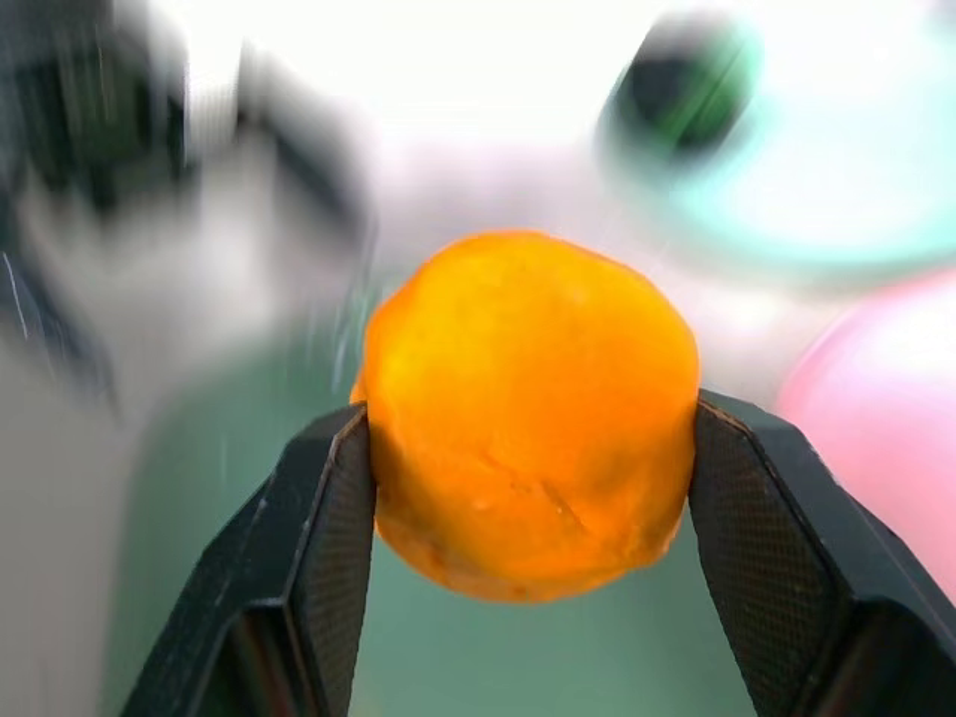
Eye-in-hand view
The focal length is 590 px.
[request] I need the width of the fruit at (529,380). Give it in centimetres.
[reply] 4.9 cm.
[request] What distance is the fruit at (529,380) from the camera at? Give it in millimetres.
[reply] 84 mm.
